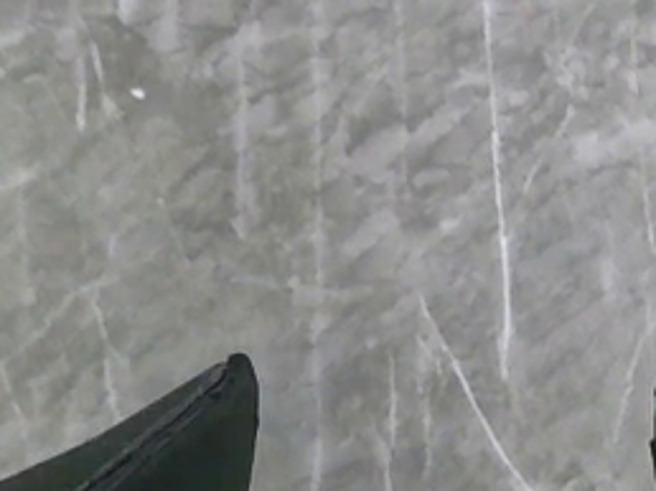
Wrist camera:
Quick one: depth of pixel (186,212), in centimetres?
35.7 cm or so.
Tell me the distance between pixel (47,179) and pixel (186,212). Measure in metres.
0.046 m or so.
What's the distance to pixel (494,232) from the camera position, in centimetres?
39.8 cm, roughly.
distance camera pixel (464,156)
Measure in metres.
Close to 0.397 m.
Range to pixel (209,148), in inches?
Its depth is about 14.2 in.
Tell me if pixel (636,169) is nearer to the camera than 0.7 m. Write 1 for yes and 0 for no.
1
